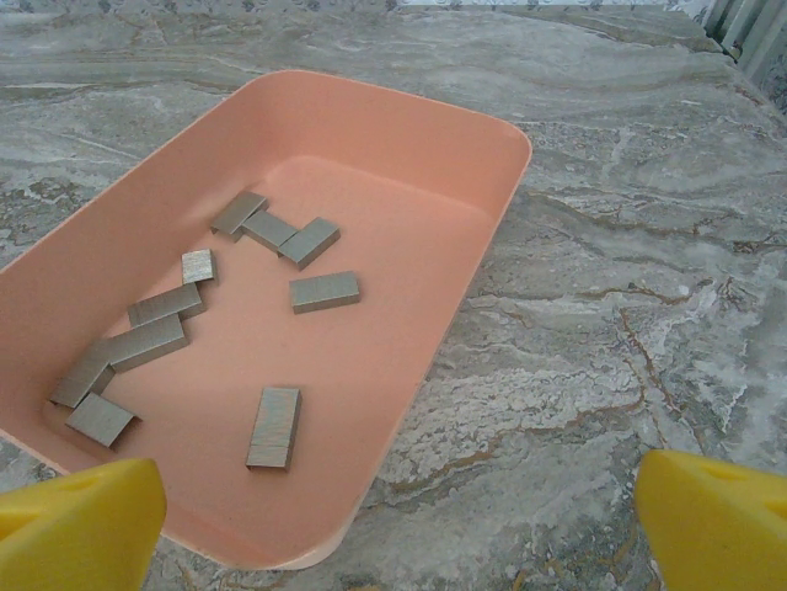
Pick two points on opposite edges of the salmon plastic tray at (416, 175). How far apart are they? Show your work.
True span ~ 13.2 cm
Opposite edges: (86, 204), (424, 373)
Span in the image = sqrt((424 - 86)**2 + (373 - 204)**2) = 378 px
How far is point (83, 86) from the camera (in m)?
0.299
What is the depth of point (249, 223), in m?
0.216
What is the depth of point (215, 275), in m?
0.199
